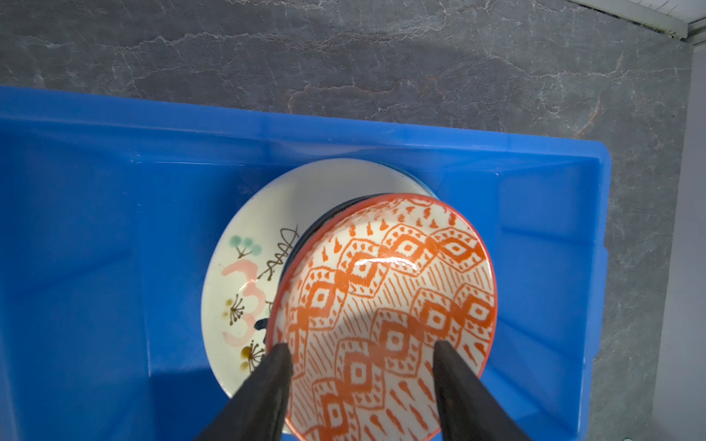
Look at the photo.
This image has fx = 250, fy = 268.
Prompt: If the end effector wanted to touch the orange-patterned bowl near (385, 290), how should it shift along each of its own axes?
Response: right 0.8 in; down 1.0 in; forward 2.5 in

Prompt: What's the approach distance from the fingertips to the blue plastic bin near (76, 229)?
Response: approximately 2.1 in

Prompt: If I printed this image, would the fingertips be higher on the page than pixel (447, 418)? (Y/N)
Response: Y

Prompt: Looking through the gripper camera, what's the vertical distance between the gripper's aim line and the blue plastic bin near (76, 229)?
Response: up 1.0 in

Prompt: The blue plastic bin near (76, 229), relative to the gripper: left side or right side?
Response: left

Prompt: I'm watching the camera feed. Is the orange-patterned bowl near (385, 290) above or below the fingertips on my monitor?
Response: above

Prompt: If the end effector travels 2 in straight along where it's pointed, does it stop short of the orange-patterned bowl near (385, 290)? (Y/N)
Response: Y

